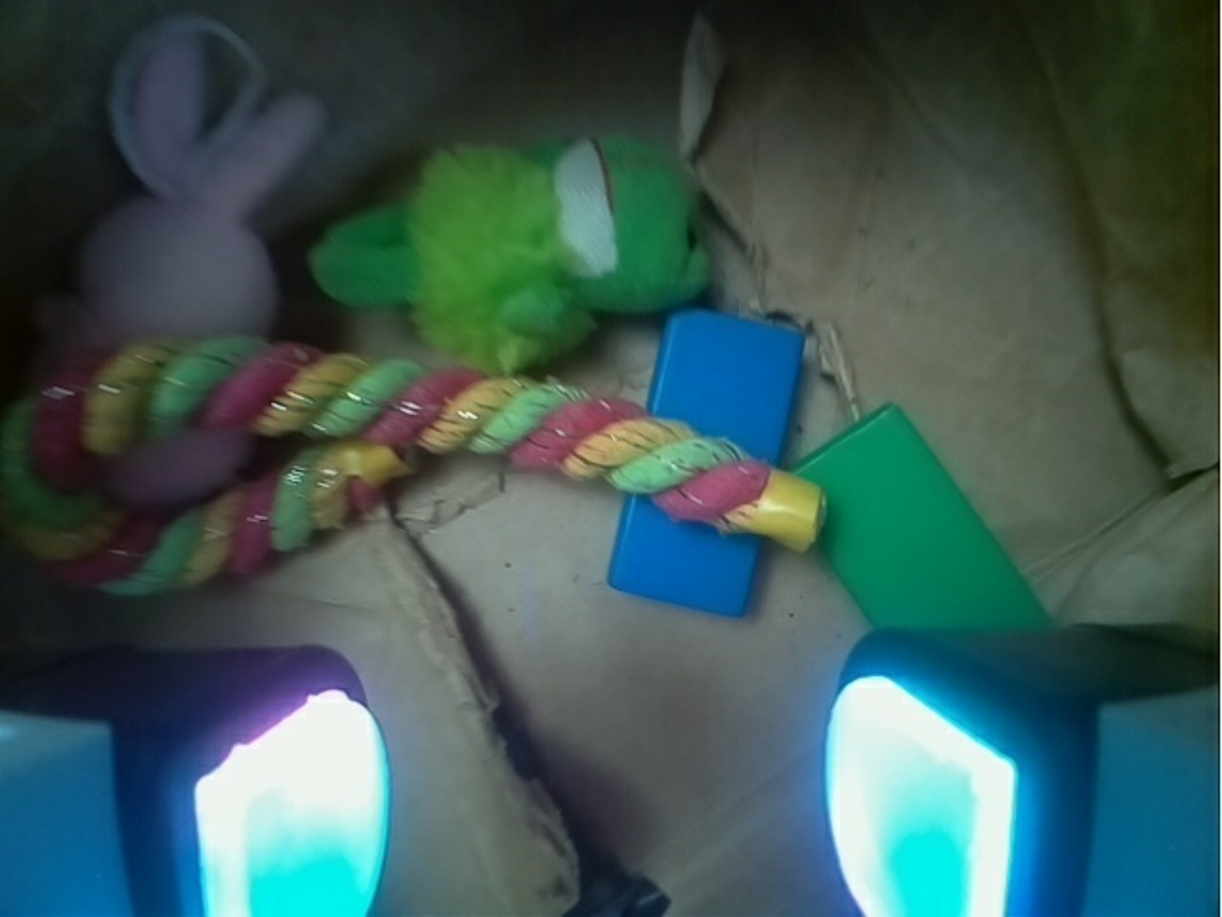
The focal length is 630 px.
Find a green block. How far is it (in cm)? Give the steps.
Position in the image: (905, 543)
Opposite edges: (852, 593), (972, 509)
Span in pixels = √((972 - 852)² + (593 - 509)²) = 146 px
True span ≈ 2.9 cm
Depth = focal length · true span / span in pixels = 630 · 2.9 / 146 = 12.5 cm
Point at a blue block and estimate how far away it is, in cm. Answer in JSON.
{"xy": [728, 371], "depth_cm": 13.8}
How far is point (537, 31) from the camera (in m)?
0.15
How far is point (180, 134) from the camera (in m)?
0.12
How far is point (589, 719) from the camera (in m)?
0.15
